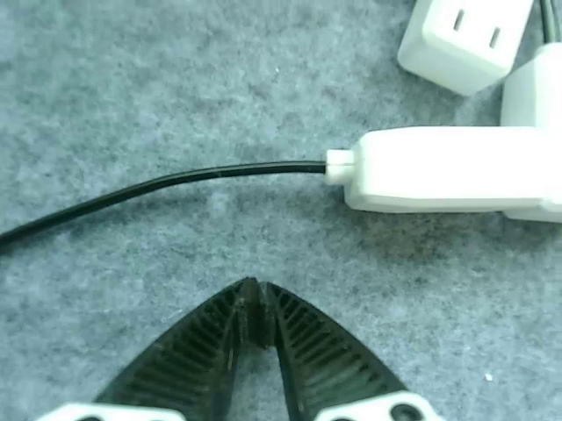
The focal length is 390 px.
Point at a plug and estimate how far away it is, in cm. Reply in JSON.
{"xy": [459, 44], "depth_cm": 11.3}
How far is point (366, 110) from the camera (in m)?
0.128
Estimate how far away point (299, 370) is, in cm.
8.5
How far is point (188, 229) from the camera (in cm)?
12.0
